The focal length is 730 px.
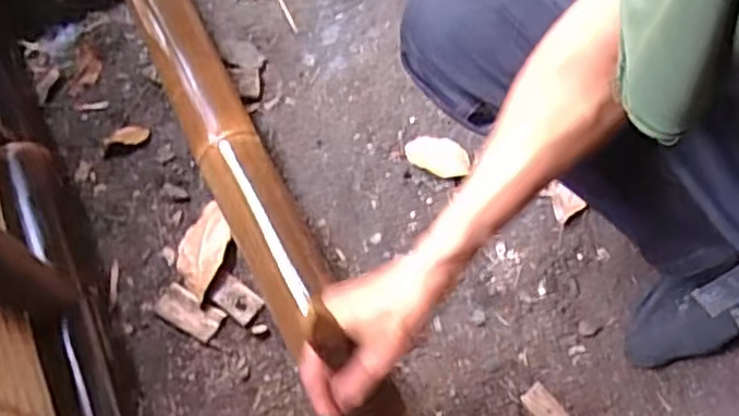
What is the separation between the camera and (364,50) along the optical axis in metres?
0.91

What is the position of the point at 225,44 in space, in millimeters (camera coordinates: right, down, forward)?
(-178, -204, 931)

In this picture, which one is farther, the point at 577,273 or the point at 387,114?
the point at 387,114

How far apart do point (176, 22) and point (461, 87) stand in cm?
45.3

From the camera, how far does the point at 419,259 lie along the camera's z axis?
49.6 cm

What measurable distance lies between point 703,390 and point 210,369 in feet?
1.58

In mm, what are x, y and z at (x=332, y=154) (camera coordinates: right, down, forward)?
(-40, -61, 836)

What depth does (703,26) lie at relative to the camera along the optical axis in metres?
0.31

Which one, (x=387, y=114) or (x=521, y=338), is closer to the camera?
(x=521, y=338)

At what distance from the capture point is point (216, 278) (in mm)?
771

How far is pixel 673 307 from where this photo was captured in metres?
0.67

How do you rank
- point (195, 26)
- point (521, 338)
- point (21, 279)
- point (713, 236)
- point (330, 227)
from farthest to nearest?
point (195, 26) → point (330, 227) → point (521, 338) → point (21, 279) → point (713, 236)

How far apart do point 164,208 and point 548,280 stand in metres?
0.43

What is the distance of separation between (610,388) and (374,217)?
30.1cm

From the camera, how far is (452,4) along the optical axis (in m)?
0.51

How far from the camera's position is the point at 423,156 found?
81.6 centimetres

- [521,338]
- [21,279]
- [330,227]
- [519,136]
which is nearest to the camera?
[519,136]

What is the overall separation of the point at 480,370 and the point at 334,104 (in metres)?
0.36

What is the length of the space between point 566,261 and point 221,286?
0.36 metres

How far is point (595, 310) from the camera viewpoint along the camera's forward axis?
2.325 feet

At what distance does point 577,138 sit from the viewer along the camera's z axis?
1.453ft

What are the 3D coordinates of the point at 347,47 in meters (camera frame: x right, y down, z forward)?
(-0.026, -0.198, 0.907)

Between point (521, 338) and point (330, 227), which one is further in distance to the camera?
point (330, 227)
